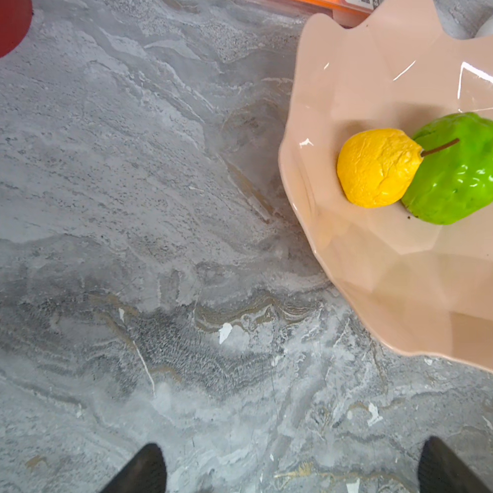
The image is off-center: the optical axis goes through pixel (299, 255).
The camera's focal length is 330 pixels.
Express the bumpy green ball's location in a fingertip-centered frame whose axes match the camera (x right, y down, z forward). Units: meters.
(0.113, -0.112, 0.126)

